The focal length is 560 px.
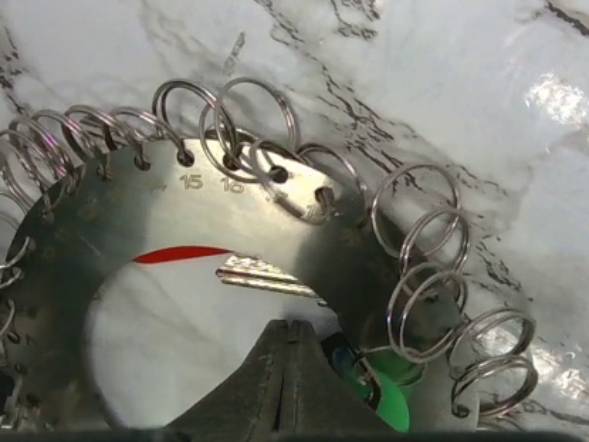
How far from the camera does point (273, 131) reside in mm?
136

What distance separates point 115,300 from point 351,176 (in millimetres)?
78

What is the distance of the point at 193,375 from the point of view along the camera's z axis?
0.534 ft

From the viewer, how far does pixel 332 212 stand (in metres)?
0.132

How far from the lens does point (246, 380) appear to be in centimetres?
9.9

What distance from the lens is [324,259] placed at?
13.6 centimetres

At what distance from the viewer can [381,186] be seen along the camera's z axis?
0.437ft

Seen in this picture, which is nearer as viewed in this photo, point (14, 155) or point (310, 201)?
point (310, 201)

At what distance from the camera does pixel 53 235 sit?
15.2cm

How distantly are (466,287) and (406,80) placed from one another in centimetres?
5.2

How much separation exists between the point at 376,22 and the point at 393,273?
57 millimetres

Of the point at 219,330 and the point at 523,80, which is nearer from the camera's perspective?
the point at 523,80

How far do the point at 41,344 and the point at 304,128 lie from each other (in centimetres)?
10.3

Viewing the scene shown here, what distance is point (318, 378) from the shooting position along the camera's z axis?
0.324 feet

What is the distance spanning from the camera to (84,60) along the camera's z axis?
141mm

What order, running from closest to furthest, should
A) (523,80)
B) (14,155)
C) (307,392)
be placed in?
(307,392) < (523,80) < (14,155)

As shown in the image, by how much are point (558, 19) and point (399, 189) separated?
0.159 ft

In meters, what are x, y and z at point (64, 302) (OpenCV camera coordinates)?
(-0.066, 0.023, 0.160)

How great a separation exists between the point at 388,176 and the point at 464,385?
55mm

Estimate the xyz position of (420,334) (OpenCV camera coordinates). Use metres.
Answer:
(0.031, 0.028, 0.135)

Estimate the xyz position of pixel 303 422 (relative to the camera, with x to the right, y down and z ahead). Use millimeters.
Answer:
(1, 29, 79)

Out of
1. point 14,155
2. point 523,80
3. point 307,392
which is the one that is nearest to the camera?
point 307,392

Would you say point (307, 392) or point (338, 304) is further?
point (338, 304)
